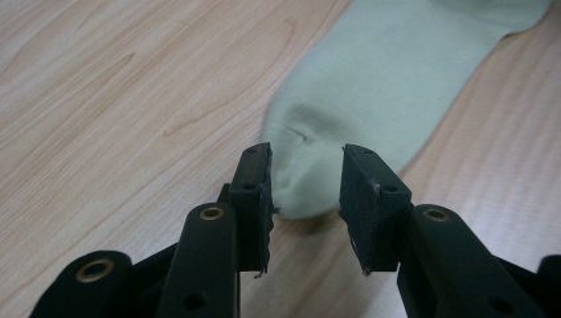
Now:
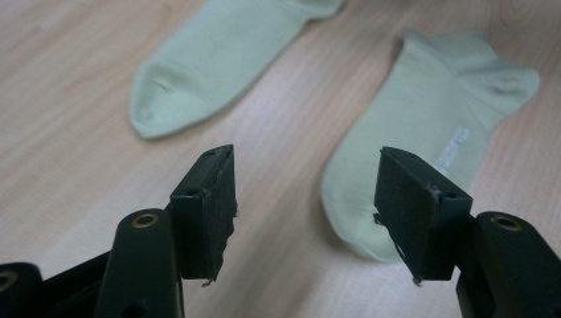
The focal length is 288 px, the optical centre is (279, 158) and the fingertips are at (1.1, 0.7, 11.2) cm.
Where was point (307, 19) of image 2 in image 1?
[505, 35]
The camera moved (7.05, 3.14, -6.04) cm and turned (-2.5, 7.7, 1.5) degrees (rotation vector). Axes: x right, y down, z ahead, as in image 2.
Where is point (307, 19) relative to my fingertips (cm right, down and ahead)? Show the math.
In image 1: (505, 35)
Lens distortion: small
Without the rotation = (505, 35) rotated by (2.5, -7.7, -1.5) degrees = (449, 26)
Disparity in x = 449 - 307 = 142 px
Pixels from centre = 449 - 279 = 170 px
Depth = (focal length * move right - pixels from centre * move ahead) / disparity = (288 * 7.05 - 170 * (-6.04)) / 142 = (2030.4 - (-1026.8)) / 142 = 3057.2 / 142 = 21.5 cm
Right of the camera = (x - centre x) * depth / focal length = (307 - 279) * 21.5 / 288 = 2.1 cm
Down from the camera = (y - centre y) * depth / focal length = (19 - 158) * 21.5 / 288 = -10.4 cm
From the fingertips = (right, down, depth) - fingertips = (2.1, -10.4, 21.5) - (1.1, 0.7, 11.2) = (1.0, -11.1, 10.3) cm
Is that point where the fingertips would close? no
